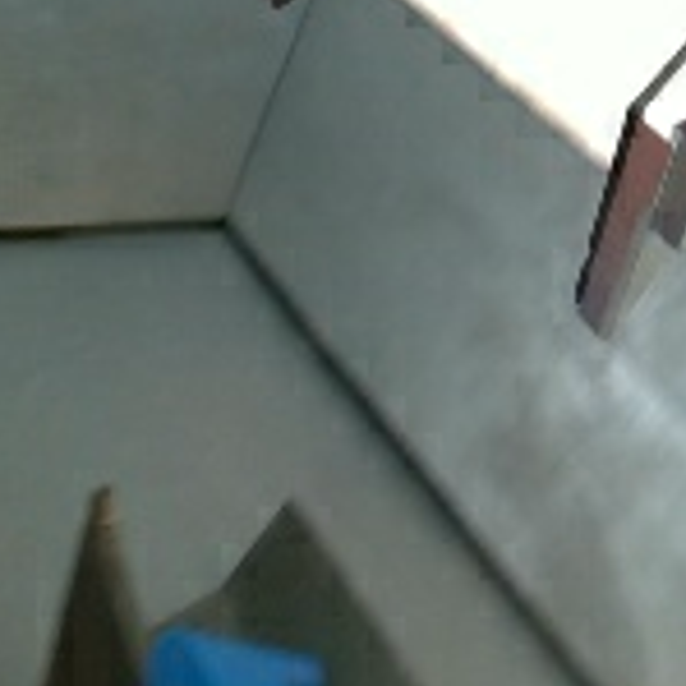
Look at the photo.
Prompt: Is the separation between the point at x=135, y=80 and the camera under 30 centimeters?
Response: no

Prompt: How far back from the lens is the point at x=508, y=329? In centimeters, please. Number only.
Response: 44.1

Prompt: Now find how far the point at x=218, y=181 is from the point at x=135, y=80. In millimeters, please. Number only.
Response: 78

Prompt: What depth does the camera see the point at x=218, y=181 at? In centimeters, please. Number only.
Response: 51.1

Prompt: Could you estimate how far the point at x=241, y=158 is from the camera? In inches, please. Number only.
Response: 20.7

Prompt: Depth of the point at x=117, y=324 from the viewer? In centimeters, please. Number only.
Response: 40.5

